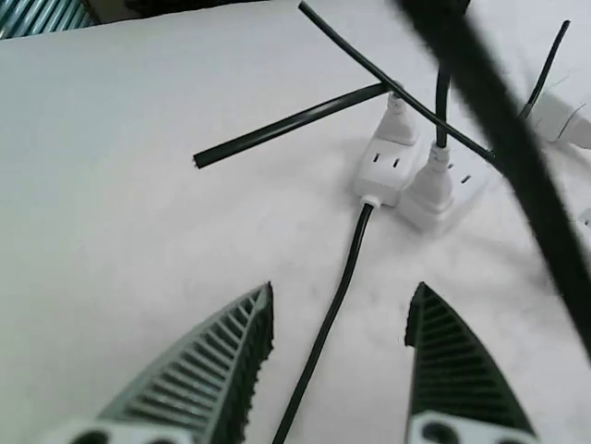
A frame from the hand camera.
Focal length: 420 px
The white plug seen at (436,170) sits 0.211 metres from the camera.
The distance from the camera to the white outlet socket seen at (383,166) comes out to 0.251 metres.
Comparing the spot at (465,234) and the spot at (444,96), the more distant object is the spot at (465,234).
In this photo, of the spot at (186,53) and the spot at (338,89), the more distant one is the spot at (186,53).
